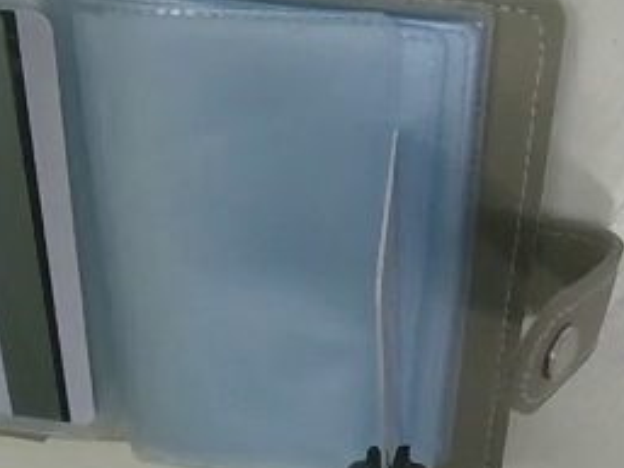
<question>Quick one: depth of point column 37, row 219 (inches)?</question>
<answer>About 7.2 in</answer>
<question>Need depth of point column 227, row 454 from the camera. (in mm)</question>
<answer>About 192 mm</answer>
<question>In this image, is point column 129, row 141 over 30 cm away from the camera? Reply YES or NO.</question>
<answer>NO</answer>
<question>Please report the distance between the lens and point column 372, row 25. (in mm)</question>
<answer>About 153 mm</answer>
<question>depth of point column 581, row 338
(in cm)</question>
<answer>About 17.4 cm</answer>
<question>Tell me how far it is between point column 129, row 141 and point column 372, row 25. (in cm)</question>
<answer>About 4.6 cm</answer>
